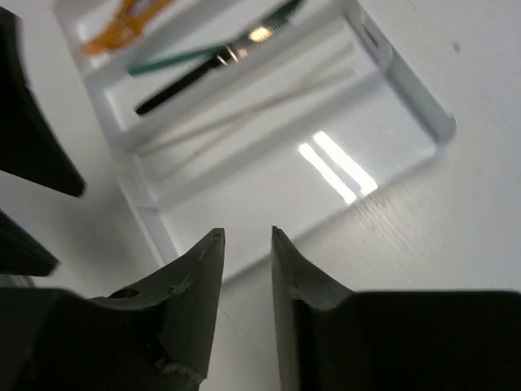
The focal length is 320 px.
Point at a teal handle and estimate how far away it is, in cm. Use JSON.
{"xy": [149, 67], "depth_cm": 34.4}
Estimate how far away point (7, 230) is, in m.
0.162
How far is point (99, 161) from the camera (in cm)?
35.2
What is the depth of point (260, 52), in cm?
30.5
